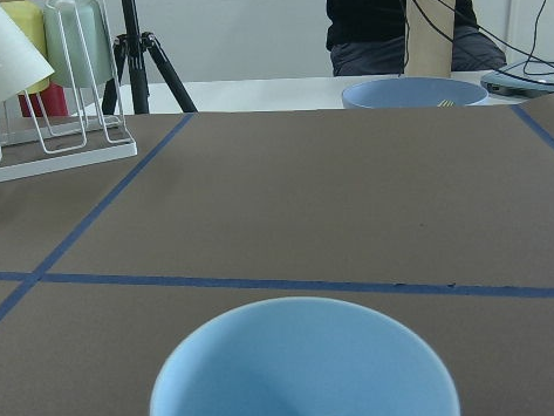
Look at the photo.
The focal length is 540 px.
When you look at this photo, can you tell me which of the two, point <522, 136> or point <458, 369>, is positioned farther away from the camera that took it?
Point <522, 136> is deeper.
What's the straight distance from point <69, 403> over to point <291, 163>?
About 32.1 cm.
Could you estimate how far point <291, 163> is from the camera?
Around 52.5 cm.
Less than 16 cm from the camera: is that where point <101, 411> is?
No.
